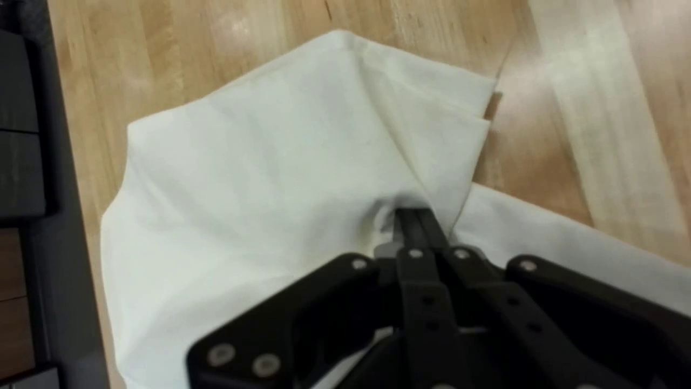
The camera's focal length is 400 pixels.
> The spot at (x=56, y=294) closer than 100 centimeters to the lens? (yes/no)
no
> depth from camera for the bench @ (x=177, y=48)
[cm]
It's 24.5 centimeters away.
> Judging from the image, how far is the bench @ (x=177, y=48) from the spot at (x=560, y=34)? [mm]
Just about 210 millimeters.
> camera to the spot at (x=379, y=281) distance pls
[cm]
The camera is 12.0 centimeters from the spot at (x=379, y=281).
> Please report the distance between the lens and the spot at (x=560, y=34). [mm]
Estimated at 155 millimeters.
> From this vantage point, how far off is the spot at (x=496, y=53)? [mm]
It's roughly 165 millimeters from the lens.
